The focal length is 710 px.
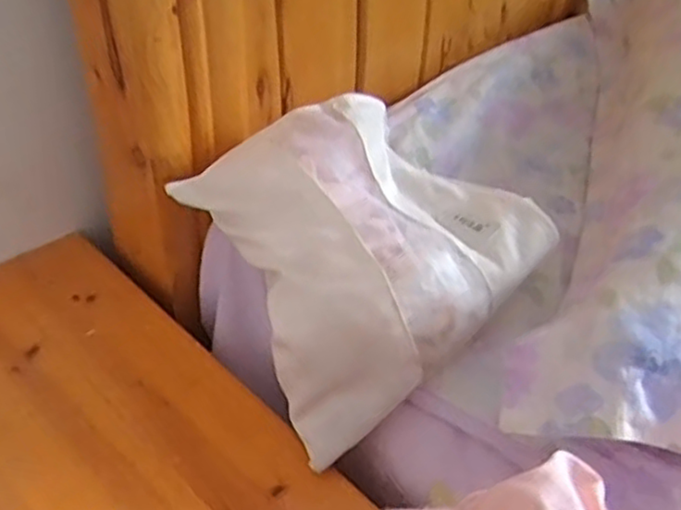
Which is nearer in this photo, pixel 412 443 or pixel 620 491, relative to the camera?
pixel 620 491

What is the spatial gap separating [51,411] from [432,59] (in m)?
0.454

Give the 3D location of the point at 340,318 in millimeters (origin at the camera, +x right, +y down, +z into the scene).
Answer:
(0, 34, 383)

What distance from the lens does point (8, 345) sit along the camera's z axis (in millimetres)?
481

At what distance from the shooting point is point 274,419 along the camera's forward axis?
1.444 ft

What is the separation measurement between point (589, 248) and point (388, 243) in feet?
0.503

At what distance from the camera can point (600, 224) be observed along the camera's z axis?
19.05 inches

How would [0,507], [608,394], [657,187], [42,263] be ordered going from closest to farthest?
[608,394] < [0,507] < [657,187] < [42,263]

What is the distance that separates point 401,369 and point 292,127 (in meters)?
0.176

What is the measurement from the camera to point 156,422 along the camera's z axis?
0.437m

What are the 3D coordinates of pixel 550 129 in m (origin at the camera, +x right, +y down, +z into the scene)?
(0.195, -0.116, 0.647)

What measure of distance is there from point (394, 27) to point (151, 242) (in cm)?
28.2

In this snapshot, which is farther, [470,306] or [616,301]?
[470,306]

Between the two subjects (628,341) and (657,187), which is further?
(657,187)

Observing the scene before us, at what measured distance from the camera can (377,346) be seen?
38.7cm

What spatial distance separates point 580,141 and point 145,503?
0.464 m

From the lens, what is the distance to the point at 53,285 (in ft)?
1.727

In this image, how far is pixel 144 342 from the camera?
0.484 metres

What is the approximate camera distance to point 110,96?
18.12 inches

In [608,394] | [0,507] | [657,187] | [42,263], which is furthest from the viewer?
[42,263]

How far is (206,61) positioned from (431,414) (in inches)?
10.36

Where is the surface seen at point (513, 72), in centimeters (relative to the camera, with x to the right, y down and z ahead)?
(16.8, -17.7, 67.9)

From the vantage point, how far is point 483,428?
39.1 centimetres
